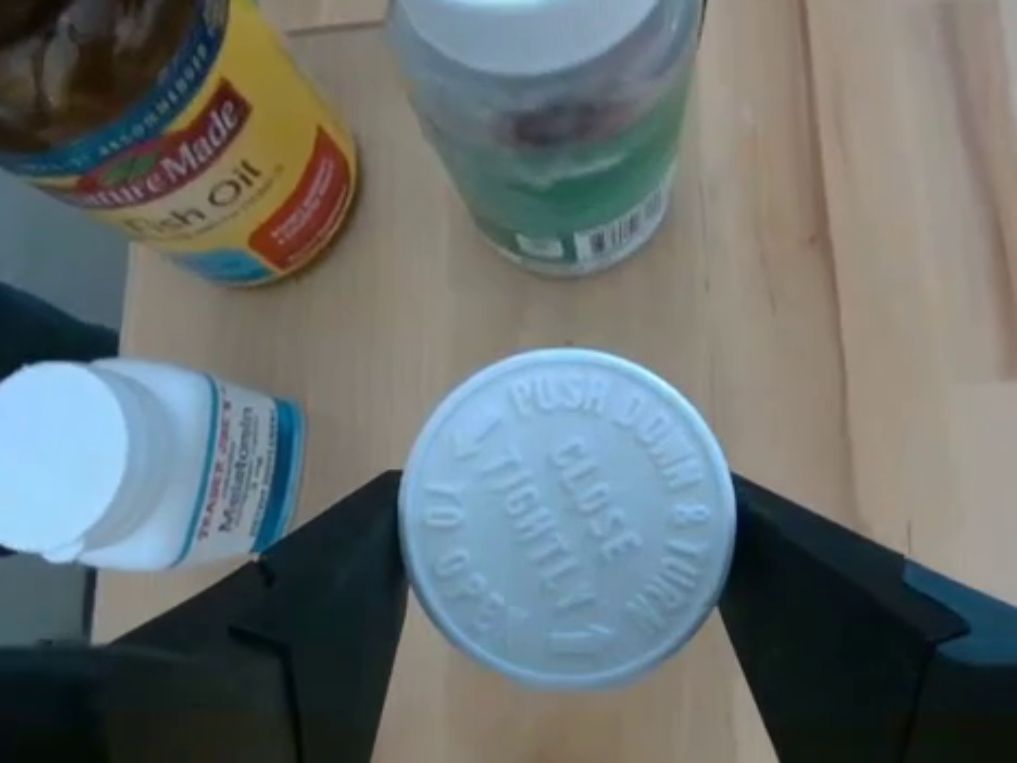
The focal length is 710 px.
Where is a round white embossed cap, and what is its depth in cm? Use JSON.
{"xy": [568, 520], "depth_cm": 8.3}
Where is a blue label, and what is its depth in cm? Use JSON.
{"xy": [283, 472], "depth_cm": 20.6}
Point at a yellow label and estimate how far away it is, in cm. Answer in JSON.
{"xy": [244, 172], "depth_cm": 17.3}
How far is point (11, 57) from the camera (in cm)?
12.9
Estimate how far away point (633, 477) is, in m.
0.08
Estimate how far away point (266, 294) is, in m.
0.23
